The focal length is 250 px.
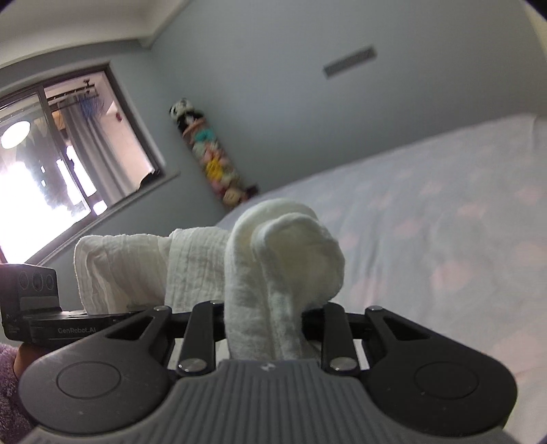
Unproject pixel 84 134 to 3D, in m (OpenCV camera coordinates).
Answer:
(-1.861, -0.954, 1.915)

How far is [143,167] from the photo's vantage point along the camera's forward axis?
2.066m

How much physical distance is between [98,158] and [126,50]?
114.2cm

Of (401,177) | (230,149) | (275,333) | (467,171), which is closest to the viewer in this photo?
(275,333)

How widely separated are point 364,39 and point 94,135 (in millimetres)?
2515

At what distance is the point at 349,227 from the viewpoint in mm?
644

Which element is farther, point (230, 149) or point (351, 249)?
point (230, 149)

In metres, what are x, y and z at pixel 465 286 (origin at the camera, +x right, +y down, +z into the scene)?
(0.290, 0.084, 0.295)

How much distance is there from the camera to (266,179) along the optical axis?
2196mm

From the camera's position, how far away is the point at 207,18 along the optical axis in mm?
1604

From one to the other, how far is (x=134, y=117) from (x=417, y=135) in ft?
7.481

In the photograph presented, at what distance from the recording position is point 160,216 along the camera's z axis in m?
1.864

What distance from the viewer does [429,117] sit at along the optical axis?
135.6 cm

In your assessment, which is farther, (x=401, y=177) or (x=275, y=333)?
(x=401, y=177)

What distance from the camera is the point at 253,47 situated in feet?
5.354

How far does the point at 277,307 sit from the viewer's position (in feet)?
0.293

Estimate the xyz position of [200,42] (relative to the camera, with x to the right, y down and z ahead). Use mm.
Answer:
(-624, -1651, 1747)

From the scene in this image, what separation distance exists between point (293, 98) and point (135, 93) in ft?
4.664

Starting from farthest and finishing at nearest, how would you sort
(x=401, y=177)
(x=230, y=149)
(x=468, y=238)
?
(x=230, y=149) → (x=401, y=177) → (x=468, y=238)

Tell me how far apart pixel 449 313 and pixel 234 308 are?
1.093 ft

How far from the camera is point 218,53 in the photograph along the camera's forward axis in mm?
1757

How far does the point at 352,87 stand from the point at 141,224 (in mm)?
1801
